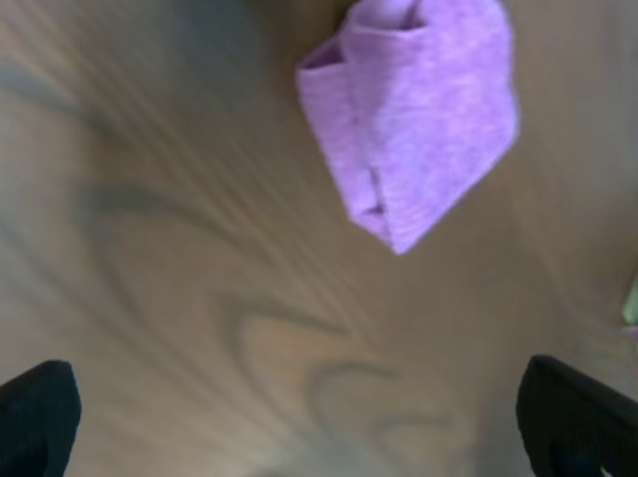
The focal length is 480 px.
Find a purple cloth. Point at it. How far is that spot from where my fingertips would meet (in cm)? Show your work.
Where the fingertips would meet: pixel (284, 381), depth ≈ 9.5 cm
Purple cloth: pixel (402, 82), depth ≈ 26.8 cm
Ahead = object depth - fingertip depth = 26.8 - 9.5 = 17.3 cm
Right of the fingertips ≈ 6.4 cm
Down from the fingertips ≈ -10.5 cm
Distance = √(ahead² + right² + down²) = √(17.3² + 6.4² + (-10.5)²) = 21.2 cm
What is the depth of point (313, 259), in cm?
32.6
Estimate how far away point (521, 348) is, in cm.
50.7
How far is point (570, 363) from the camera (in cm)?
58.0
